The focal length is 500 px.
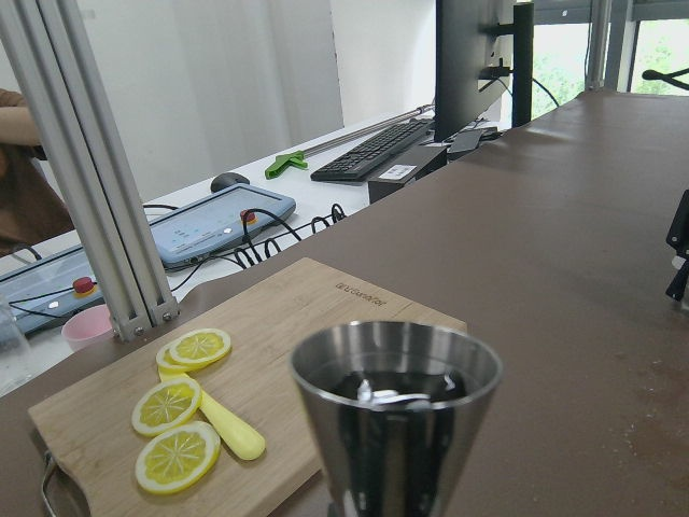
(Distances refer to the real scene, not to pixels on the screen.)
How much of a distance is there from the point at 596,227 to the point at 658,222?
0.075 meters

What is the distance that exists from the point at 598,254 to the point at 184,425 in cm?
48.2

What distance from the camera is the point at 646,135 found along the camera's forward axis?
0.929 metres

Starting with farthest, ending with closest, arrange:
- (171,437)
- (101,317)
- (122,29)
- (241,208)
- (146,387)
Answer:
(122,29) > (241,208) > (101,317) > (146,387) > (171,437)

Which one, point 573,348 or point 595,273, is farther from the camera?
point 595,273

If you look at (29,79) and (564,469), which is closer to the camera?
(564,469)

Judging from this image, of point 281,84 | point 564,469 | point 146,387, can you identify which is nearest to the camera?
point 564,469

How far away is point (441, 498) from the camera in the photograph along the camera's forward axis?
0.221m

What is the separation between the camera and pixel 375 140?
4.564 feet

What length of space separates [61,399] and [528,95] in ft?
3.359

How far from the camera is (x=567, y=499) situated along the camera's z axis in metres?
0.325

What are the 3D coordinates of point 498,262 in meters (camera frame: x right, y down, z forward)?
(0.183, 0.001, 0.596)

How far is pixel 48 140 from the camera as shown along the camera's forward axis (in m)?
0.442

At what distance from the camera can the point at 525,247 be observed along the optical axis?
619mm

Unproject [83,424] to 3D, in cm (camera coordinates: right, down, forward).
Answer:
(-21.8, 13.6, 41.5)

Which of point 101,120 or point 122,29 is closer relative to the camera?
point 101,120

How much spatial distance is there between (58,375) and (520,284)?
1.607 ft

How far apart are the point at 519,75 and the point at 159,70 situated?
1930 mm

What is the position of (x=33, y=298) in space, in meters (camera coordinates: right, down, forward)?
(-0.505, 0.061, 0.811)

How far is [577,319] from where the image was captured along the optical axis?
1.594 feet

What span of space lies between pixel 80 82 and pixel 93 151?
60 mm

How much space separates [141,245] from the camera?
1.704 ft

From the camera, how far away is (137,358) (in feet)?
1.599
